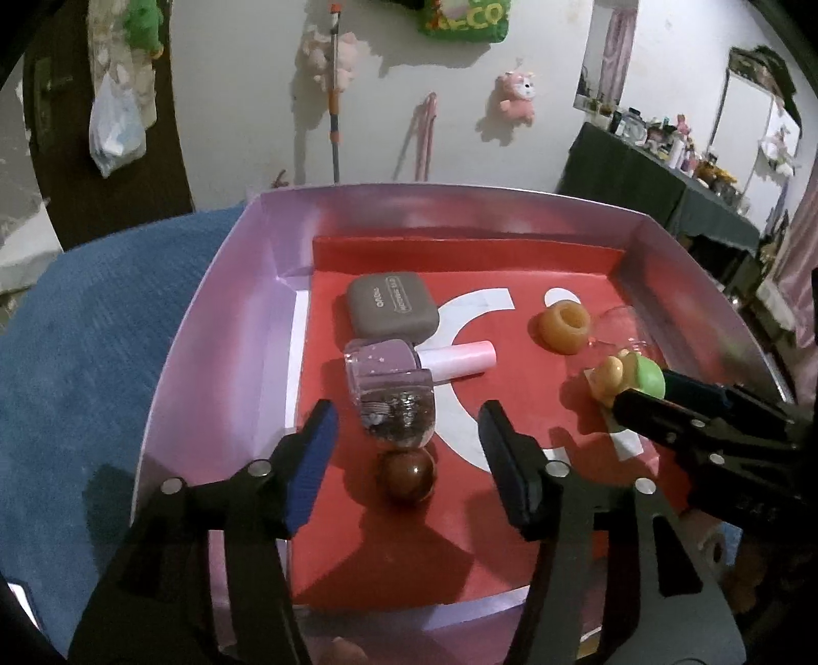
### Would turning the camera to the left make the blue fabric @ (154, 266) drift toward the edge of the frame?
no

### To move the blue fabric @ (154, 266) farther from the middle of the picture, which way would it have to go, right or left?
left

